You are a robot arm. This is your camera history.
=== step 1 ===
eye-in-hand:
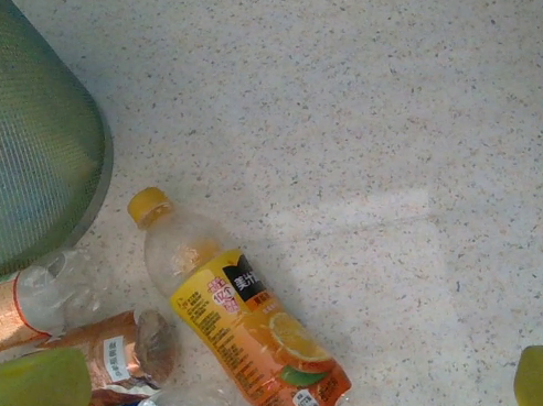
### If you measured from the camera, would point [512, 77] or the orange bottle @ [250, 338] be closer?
orange bottle @ [250, 338]

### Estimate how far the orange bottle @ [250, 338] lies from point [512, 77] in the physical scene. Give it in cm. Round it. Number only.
31

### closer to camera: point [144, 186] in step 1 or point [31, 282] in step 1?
point [31, 282] in step 1

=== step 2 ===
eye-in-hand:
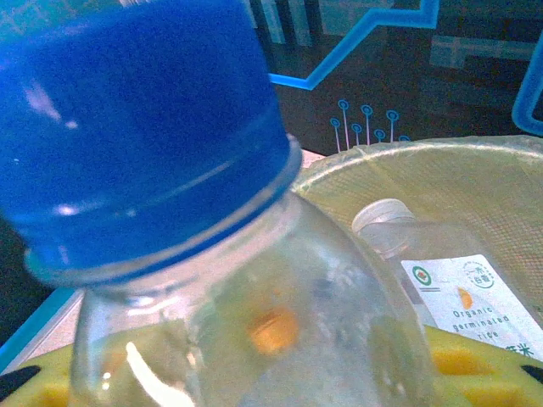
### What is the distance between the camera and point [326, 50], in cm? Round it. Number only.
42

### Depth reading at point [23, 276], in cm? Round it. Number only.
55

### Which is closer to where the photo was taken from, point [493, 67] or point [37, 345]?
point [493, 67]

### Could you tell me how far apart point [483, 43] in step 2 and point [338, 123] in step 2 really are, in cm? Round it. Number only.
23

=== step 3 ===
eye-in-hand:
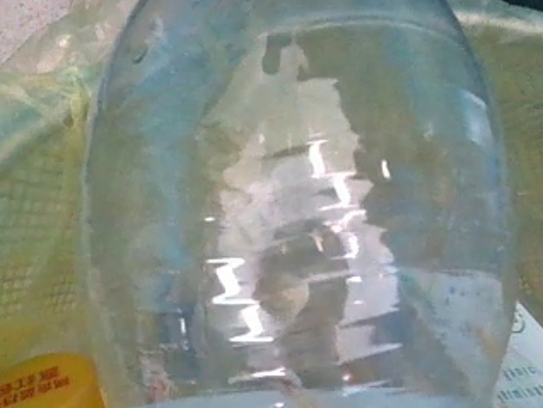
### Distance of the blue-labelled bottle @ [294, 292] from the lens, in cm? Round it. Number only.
8

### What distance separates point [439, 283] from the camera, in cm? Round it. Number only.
8

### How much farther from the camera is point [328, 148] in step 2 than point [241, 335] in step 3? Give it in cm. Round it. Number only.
50

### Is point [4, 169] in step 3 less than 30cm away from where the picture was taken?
yes

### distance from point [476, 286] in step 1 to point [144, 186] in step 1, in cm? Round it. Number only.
28

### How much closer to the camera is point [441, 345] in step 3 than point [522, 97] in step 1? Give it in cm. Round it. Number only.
28

